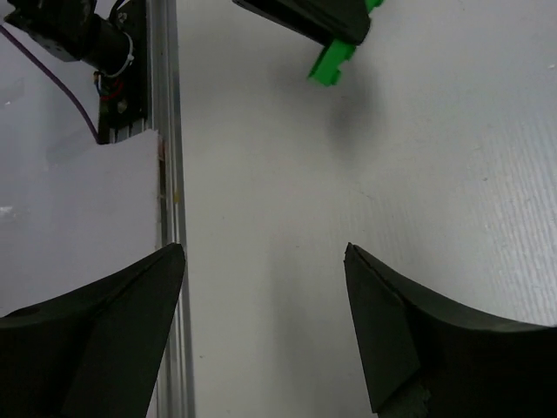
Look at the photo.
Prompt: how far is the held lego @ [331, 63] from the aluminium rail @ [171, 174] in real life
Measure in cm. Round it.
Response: 28 centimetres.

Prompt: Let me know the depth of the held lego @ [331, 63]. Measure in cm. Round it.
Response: 19 centimetres.

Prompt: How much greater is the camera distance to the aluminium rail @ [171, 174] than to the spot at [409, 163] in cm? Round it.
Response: 14 centimetres.

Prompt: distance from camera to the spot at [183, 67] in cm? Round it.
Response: 44 centimetres.

